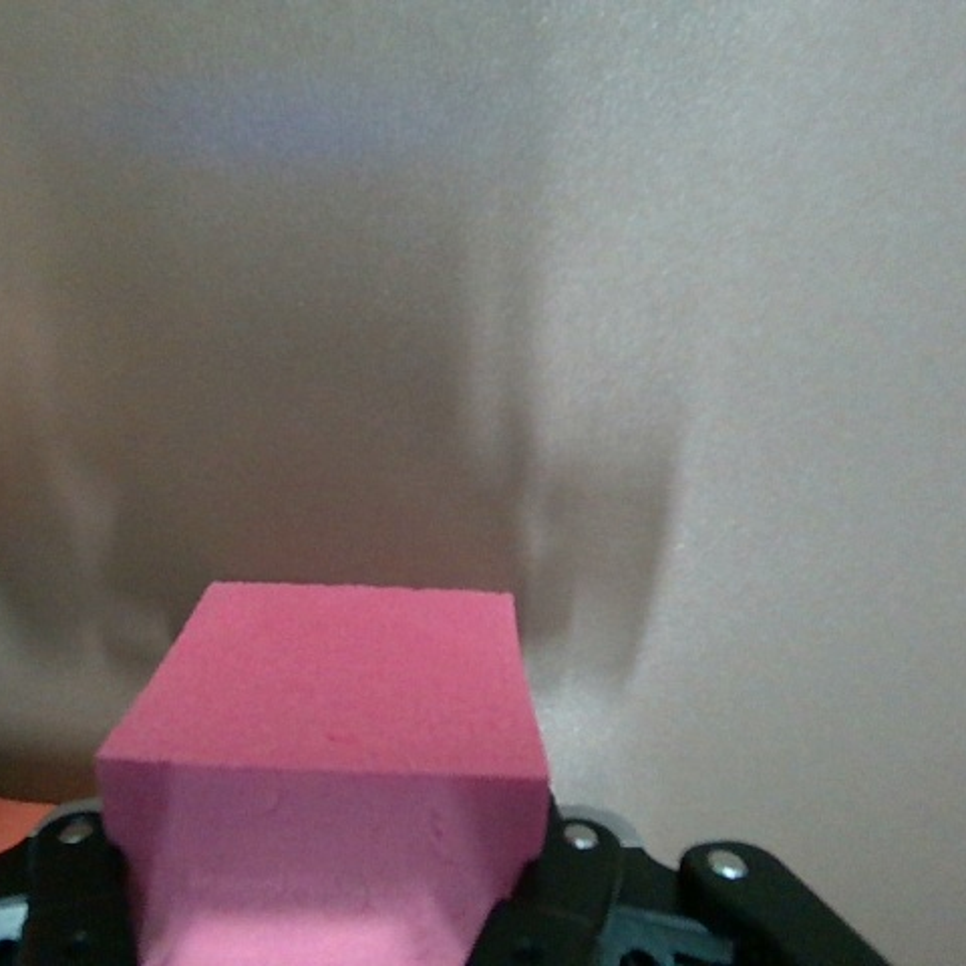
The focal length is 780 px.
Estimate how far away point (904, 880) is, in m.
0.163
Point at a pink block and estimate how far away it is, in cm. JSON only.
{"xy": [325, 769], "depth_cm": 9.8}
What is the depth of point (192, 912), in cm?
10.4
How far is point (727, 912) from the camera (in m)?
0.093
